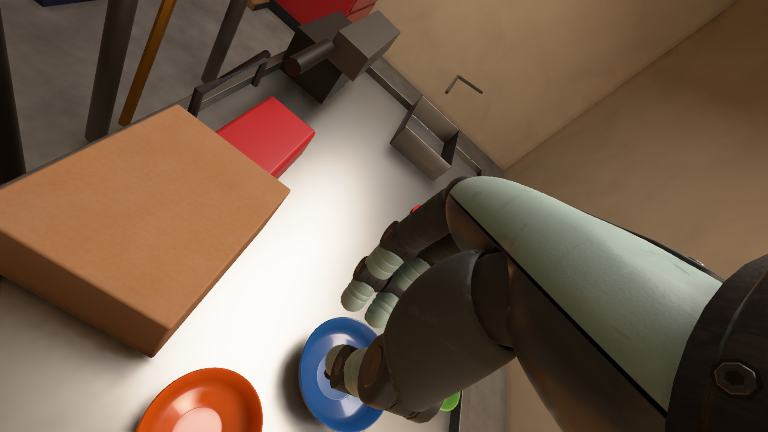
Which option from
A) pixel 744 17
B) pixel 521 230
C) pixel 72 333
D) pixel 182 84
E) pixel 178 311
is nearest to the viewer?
pixel 521 230

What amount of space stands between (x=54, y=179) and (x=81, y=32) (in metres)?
1.842

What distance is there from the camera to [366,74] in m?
1.289

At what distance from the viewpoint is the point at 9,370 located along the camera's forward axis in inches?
14.48

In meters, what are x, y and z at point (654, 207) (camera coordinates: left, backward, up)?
(-1.695, -2.053, 0.053)

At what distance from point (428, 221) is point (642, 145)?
10.112ft

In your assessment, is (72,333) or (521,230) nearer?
(521,230)

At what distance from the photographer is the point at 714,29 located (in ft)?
8.730

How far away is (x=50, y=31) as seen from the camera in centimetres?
149.3

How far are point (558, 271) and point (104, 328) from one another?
545 millimetres

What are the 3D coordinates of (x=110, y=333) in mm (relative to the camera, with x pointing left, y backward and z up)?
(354, -425, -152)

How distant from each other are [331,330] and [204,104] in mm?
545

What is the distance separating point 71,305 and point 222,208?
203mm

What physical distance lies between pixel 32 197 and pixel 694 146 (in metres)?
2.978

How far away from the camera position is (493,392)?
2.001 meters

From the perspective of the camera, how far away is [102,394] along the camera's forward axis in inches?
15.82

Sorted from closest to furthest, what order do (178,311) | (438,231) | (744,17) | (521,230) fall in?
(521,230) < (438,231) < (178,311) < (744,17)

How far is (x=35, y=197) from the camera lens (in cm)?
34.8

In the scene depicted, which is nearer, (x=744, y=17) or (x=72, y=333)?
(x=72, y=333)

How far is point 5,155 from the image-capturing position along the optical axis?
0.840 meters

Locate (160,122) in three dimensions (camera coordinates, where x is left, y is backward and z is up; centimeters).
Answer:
(32.9, -48.2, 13.8)

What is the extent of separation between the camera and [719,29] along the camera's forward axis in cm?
261.4

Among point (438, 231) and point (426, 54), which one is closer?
point (438, 231)
